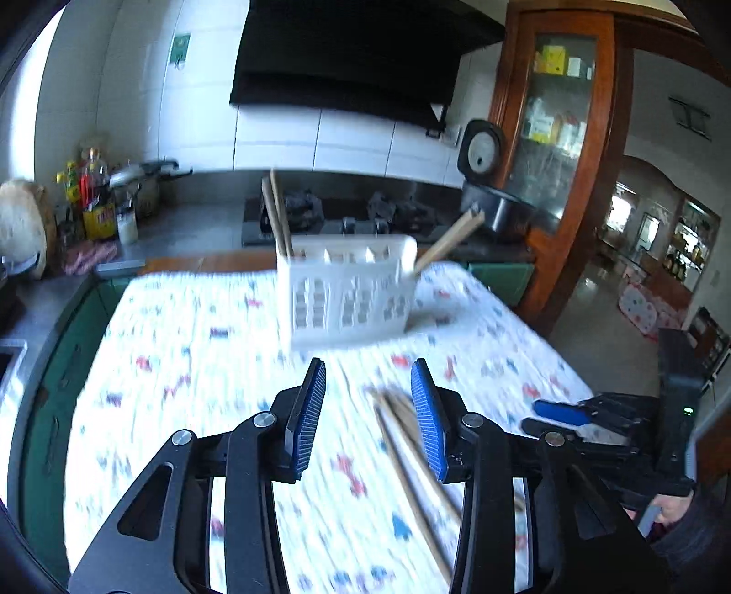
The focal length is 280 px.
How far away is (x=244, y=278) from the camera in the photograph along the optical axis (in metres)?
0.52

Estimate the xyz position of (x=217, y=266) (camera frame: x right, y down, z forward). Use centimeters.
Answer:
(-32.5, -6.3, 54.2)

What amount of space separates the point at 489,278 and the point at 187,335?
0.94 m

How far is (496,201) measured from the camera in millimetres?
991

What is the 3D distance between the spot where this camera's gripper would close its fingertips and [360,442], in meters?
0.20

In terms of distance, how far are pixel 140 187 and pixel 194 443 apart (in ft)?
2.81

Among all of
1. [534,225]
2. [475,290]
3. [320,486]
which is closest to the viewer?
[320,486]

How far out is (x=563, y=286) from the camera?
1.06 m

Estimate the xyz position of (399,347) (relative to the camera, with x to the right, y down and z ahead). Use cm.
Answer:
(4.7, 8.0, 42.3)

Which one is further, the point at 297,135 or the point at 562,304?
the point at 562,304

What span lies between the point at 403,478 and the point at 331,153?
3.745 feet

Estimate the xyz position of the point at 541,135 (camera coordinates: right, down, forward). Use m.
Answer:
(0.812, -0.754, 0.986)

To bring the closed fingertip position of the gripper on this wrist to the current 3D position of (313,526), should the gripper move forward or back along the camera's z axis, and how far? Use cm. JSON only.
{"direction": "forward", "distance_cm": 6.0}

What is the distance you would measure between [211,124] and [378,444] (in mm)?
1144

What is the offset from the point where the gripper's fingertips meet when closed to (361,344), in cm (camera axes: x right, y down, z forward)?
(-1.0, 3.8, 28.2)

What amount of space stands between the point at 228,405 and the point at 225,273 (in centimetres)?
31.8

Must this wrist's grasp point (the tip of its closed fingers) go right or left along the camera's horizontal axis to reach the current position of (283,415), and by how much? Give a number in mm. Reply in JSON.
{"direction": "left", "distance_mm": 27}

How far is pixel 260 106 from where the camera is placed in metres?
0.84

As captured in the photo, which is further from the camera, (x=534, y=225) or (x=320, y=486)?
(x=534, y=225)

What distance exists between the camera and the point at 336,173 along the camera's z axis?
1.10 meters

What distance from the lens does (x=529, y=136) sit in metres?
1.05

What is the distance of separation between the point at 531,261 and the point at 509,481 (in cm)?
122.8

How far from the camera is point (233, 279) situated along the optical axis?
1.658ft

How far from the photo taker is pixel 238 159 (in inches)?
36.62

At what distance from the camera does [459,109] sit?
3.622 feet

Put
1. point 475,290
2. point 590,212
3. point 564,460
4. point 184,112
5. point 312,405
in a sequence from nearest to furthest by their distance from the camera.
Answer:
point 564,460 < point 312,405 < point 475,290 < point 184,112 < point 590,212

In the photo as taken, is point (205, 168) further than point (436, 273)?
Yes
